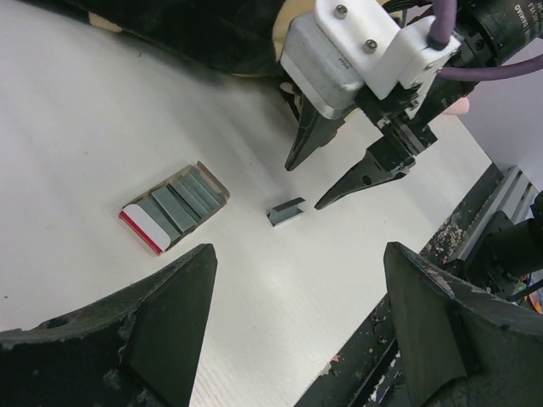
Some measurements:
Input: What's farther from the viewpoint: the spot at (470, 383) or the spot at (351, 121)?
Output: The spot at (351, 121).
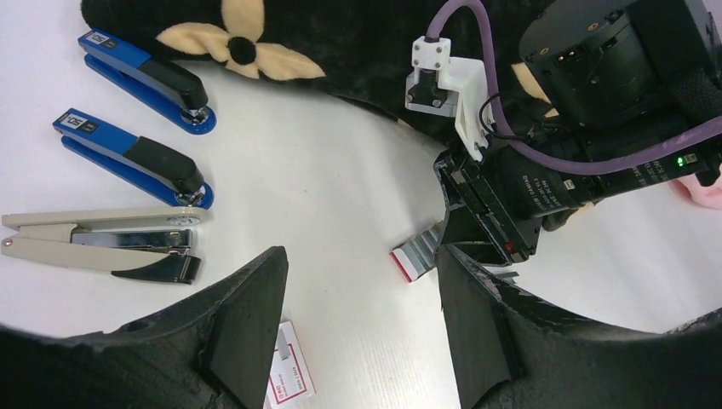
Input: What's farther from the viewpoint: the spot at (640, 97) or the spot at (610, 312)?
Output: The spot at (610, 312).
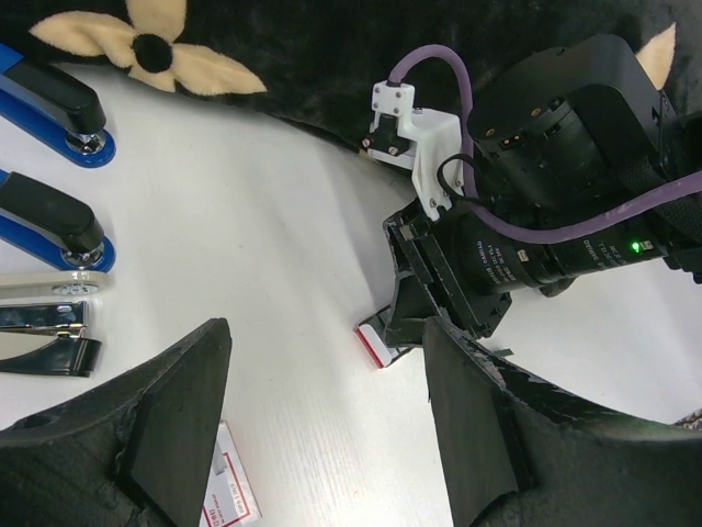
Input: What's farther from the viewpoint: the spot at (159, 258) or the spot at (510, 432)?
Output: The spot at (159, 258).
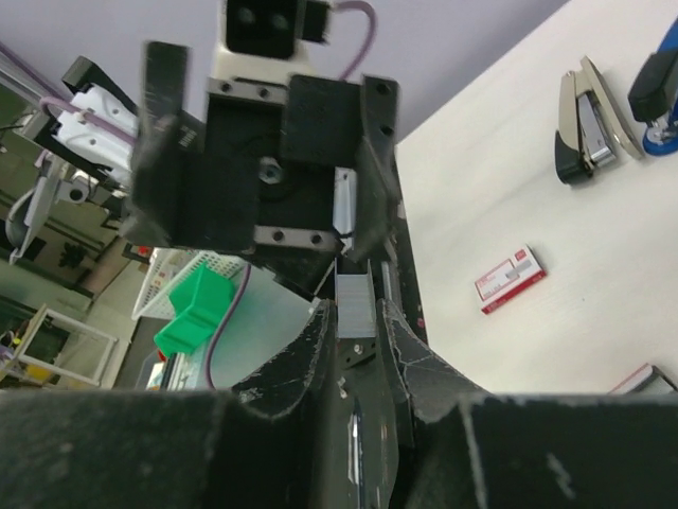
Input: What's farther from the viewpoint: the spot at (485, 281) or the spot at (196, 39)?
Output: The spot at (196, 39).
